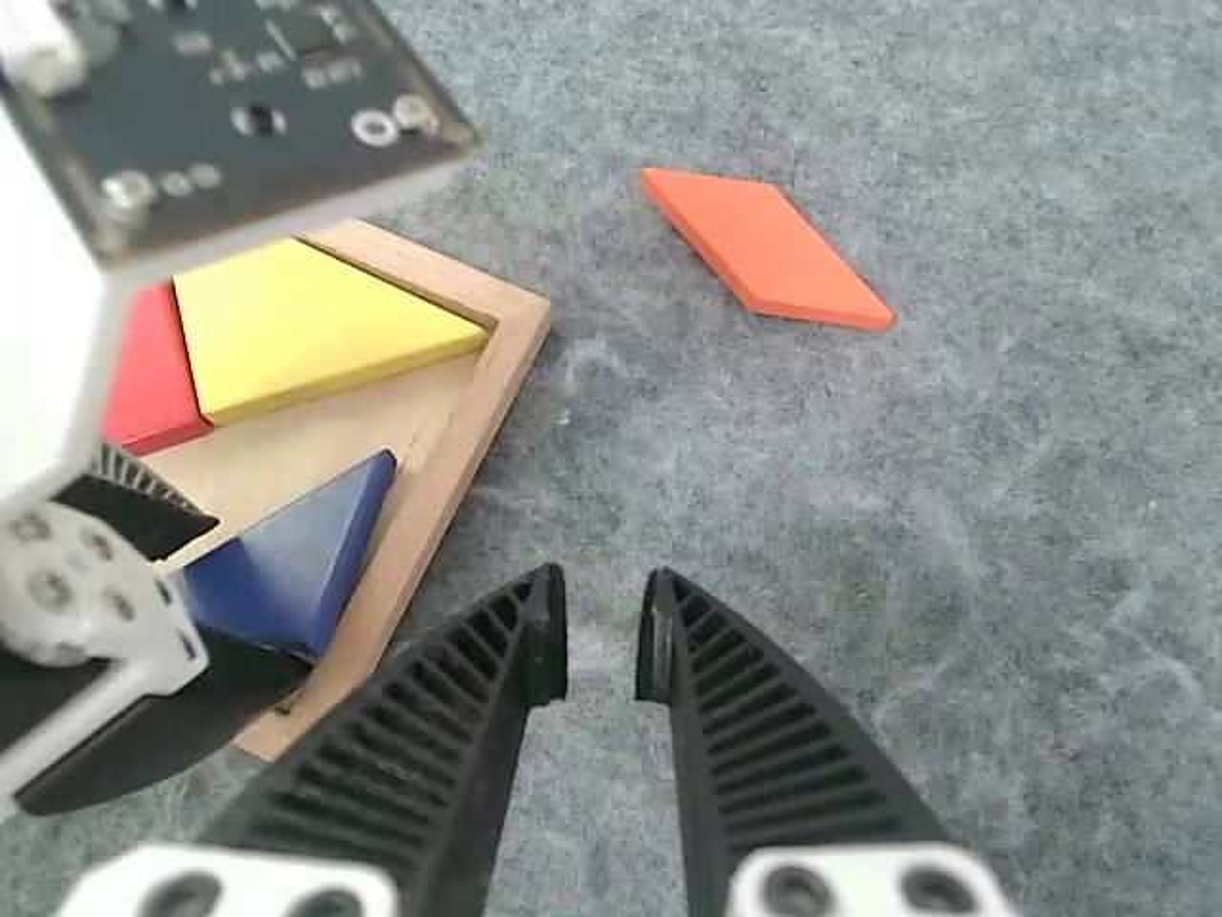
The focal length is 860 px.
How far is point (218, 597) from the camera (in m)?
0.187
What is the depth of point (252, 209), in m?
0.080
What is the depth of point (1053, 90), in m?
0.247
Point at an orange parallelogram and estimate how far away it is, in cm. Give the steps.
Pixel: (764, 243)
Edges: (726, 284), (802, 214)
Span in pixels = sqrt((802 - 726)^2 + (284 - 214)^2) = 103 px
Physical span: about 2.8 cm
Distance from the camera = focal length * physical span / span in pixels = 860 * 2.8 / 103 = 23.4 cm
